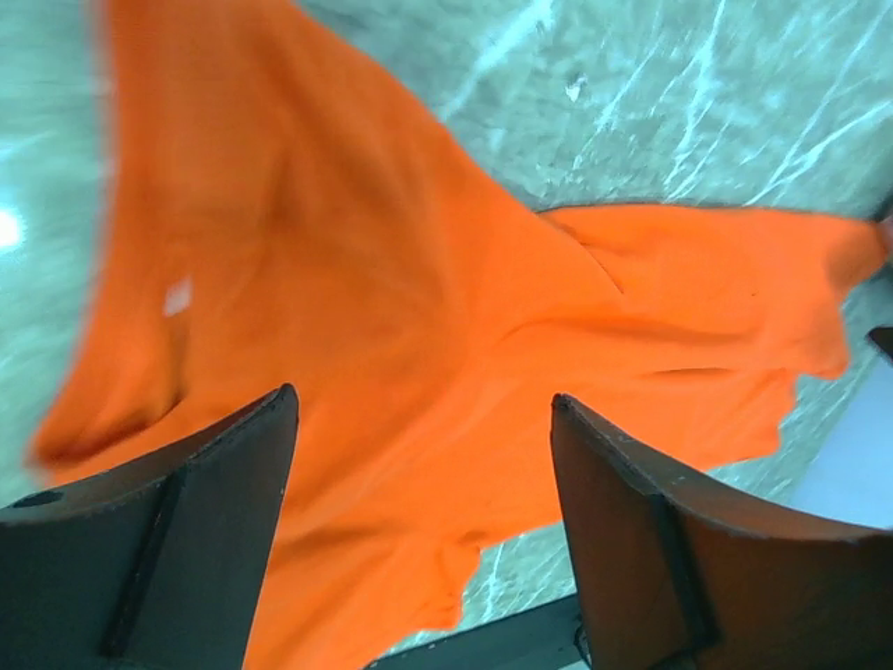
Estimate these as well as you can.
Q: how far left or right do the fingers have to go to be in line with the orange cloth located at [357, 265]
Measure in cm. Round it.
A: 3 cm to the left
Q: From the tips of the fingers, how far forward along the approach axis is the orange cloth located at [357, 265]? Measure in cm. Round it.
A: 9 cm
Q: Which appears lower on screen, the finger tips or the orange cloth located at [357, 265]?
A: the finger tips
